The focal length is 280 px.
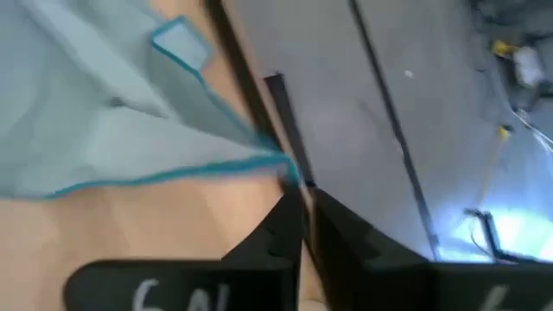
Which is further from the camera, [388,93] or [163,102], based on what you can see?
[388,93]

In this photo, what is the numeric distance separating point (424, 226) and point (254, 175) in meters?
1.894

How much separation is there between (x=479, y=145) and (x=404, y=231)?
1.077 metres

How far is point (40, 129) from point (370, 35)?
1719 mm

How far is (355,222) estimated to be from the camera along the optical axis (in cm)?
7.3

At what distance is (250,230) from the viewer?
370mm

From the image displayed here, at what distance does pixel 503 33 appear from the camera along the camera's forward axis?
2.286 metres

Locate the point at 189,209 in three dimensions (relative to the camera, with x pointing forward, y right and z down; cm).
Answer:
(33.4, -10.4, 6.4)

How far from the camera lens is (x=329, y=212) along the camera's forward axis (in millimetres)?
79

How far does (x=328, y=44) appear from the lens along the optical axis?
58.23 inches

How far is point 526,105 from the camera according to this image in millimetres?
2446

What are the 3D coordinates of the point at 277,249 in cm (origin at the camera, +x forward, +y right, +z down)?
(6.1, 0.0, 2.0)

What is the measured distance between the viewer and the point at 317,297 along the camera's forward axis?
41.6 cm

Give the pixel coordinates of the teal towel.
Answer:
(283, 164)

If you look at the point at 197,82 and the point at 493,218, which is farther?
the point at 493,218

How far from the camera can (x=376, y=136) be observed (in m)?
1.656

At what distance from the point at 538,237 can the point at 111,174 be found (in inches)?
146.75

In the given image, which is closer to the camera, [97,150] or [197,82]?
[97,150]
